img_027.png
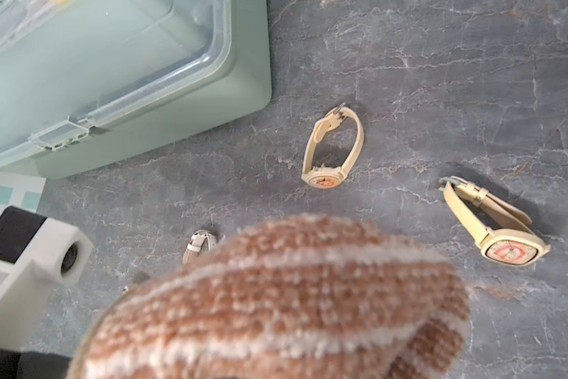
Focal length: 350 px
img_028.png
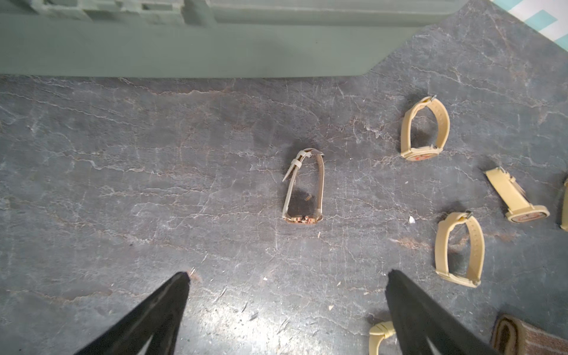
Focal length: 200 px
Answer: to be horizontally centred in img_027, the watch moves left.
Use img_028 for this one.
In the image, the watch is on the right.
